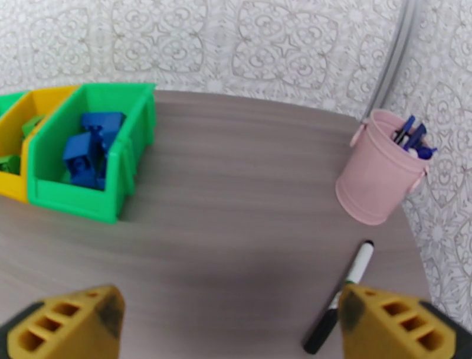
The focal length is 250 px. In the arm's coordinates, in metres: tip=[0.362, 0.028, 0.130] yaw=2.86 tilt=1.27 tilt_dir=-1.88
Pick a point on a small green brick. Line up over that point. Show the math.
Small green brick: pixel (30, 125)
Spot straight below the gripper: (223, 341)
Offset right in the image ≈ -0.276 m
Offset up in the image ≈ 0.191 m
Image right, in the arm's axes = (cos(yaw), sin(yaw)) = (cos(2.86), sin(2.86)) = (-0.961, 0.278)
Image up, in the arm's axes = (-sin(yaw), cos(yaw)) = (-0.278, -0.961)
Move = offset right × image right + offset up × image up = -0.276 × (-0.961, 0.278) + 0.191 × (-0.278, -0.961) = (0.212, -0.260) m
New position = tip + move = (0.362, 0.028) + (0.212, -0.260) = (0.574, -0.232) m
Length of the move = √(0.212² + (-0.260)²) = 0.335 m
Lined up before the move (within 0.02 m)? 0.335 ≥ 0.02, so no
